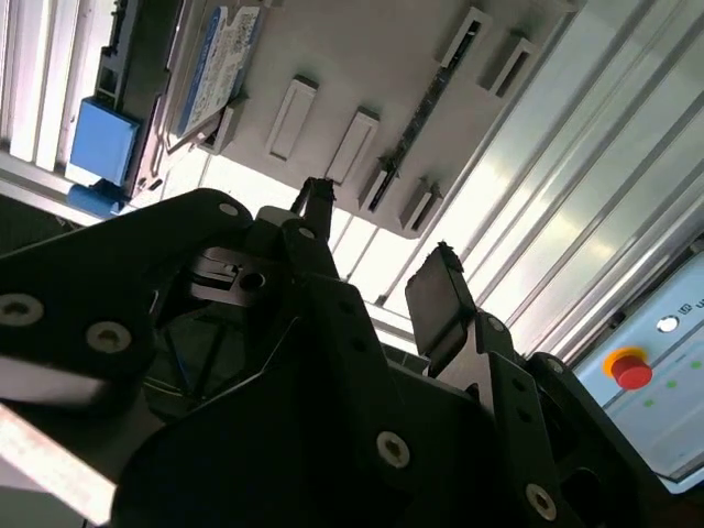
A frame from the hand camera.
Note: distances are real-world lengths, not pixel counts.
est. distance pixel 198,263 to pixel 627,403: 45.7 cm
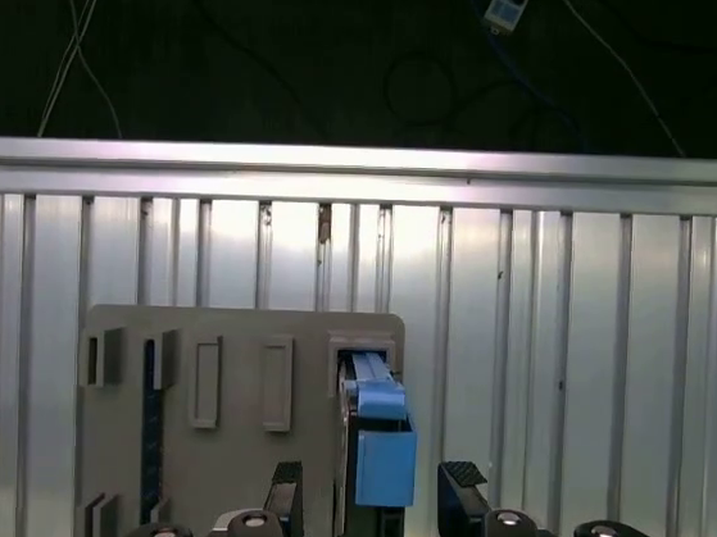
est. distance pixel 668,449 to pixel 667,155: 105.6 cm
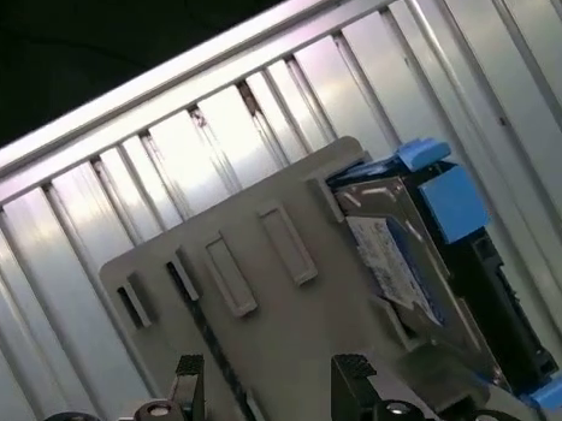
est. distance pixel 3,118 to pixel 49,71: 16.4 cm
